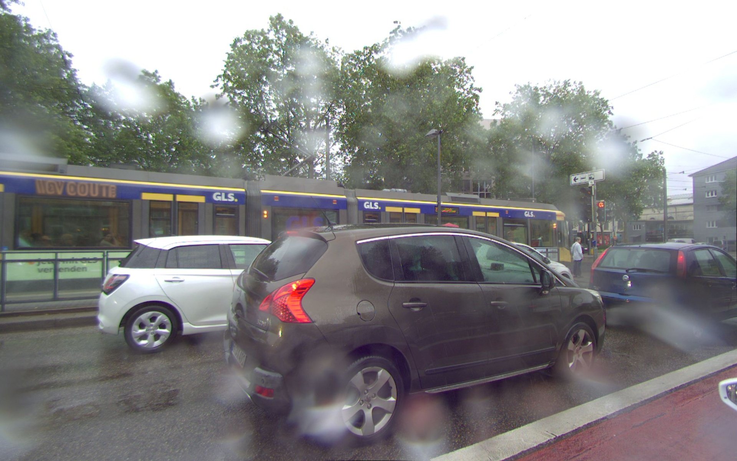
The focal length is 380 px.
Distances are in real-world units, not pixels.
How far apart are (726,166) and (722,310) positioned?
77656 mm

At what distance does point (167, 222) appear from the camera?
33.6 feet

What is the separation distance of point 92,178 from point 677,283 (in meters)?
12.4

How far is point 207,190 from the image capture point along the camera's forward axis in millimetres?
10777

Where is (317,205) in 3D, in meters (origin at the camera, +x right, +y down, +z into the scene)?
(-1.79, -0.89, 12.57)

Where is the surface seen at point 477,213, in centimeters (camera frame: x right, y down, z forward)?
(449, -79, 1593)

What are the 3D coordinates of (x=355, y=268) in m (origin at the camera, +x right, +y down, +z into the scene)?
(-0.12, 0.25, 2.84)

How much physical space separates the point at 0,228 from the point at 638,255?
1306 cm

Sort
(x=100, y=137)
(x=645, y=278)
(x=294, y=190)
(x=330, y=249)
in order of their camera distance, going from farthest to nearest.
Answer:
(x=100, y=137), (x=294, y=190), (x=645, y=278), (x=330, y=249)

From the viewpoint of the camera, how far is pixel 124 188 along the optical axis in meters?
9.77

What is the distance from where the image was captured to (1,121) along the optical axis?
23.0 meters

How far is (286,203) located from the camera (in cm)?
1193

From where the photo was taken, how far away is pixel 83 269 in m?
9.27

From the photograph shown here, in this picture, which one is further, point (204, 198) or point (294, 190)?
point (294, 190)

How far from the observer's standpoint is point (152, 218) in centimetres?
1007

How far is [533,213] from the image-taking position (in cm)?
1775

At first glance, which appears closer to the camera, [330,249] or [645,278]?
[330,249]

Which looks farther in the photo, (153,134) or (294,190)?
(153,134)

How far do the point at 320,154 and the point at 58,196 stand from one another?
3305 cm

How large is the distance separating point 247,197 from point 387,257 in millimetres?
9444

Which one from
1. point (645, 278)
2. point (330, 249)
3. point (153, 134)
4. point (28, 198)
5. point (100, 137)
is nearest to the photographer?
point (330, 249)

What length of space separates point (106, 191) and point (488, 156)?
41.1 meters

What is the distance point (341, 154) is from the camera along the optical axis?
39.9m
